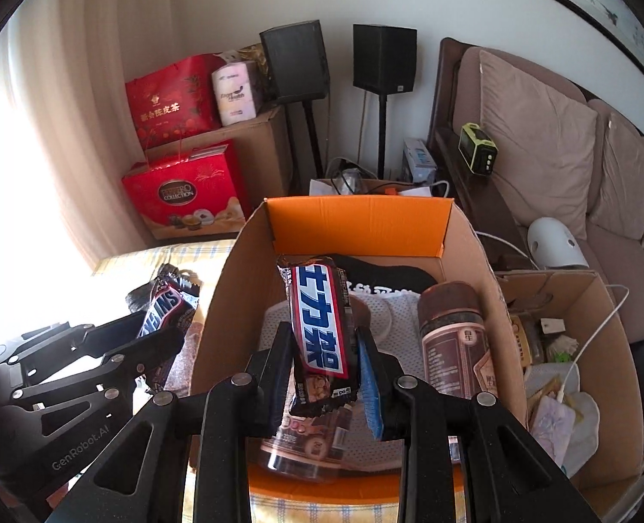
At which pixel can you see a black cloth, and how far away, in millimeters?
(385,277), 319 millimeters

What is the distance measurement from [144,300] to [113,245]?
1.159 ft

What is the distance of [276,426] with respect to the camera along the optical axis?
69mm

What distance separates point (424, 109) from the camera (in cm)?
81.3

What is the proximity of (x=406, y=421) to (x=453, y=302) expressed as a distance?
0.575ft

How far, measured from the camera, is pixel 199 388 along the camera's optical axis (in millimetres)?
175

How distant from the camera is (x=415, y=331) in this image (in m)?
0.258

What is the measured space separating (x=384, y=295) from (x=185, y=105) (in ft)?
1.997

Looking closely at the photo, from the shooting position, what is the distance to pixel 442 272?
33.0cm

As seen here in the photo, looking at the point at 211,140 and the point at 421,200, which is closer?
the point at 421,200

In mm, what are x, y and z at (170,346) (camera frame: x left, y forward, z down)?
(86, 127, 48)

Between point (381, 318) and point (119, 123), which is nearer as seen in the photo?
point (381, 318)

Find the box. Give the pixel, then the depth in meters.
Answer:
(360, 222), 0.322 meters

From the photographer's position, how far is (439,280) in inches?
12.74

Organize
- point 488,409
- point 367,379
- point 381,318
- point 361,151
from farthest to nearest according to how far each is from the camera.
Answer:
1. point 361,151
2. point 381,318
3. point 367,379
4. point 488,409

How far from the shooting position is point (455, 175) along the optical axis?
560mm

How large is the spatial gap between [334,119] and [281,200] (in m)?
0.707

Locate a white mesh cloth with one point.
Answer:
(394, 333)

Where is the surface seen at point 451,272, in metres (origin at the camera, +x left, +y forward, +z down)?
(-0.164, 0.307, 0.014)

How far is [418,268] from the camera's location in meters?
0.322
